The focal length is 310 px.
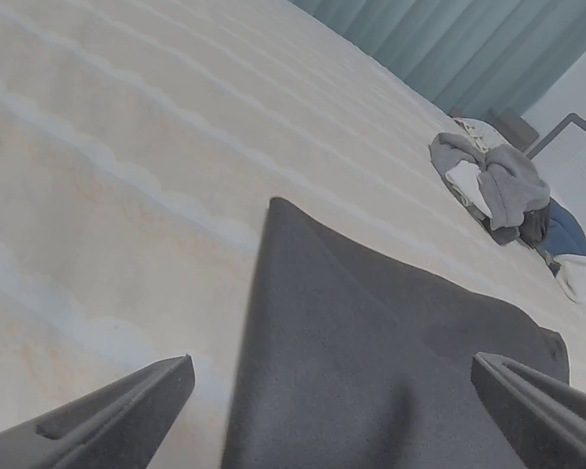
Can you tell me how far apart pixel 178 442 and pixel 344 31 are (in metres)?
1.575

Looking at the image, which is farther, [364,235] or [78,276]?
[364,235]

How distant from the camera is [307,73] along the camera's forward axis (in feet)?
1.364

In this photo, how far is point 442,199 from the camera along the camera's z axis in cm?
38.0

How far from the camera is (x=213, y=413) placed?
0.331ft

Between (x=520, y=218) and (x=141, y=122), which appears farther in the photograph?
(x=520, y=218)

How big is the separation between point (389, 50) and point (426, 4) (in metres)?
0.291

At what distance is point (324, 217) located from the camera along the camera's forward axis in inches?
8.30

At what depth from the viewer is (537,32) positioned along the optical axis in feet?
3.522

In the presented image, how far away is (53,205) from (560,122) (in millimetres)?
1828

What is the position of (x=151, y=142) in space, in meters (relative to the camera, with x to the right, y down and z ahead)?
(-0.083, -0.052, 0.168)

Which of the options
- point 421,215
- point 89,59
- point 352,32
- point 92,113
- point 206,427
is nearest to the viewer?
point 206,427

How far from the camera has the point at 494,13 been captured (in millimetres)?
1074

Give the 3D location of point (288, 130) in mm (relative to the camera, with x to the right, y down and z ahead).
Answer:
(-5, -93, 266)

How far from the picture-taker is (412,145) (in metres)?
0.473

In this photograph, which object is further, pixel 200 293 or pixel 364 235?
pixel 364 235

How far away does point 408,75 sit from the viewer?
4.473 ft

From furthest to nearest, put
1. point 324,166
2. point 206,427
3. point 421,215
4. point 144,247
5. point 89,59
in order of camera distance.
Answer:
point 421,215 → point 324,166 → point 89,59 → point 144,247 → point 206,427

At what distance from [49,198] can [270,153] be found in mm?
150

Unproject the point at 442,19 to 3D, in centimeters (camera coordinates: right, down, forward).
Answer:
(69.4, -103.0, 114.8)

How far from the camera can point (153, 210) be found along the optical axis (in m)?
0.142

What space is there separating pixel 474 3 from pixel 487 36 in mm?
188

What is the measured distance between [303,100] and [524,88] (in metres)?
1.735
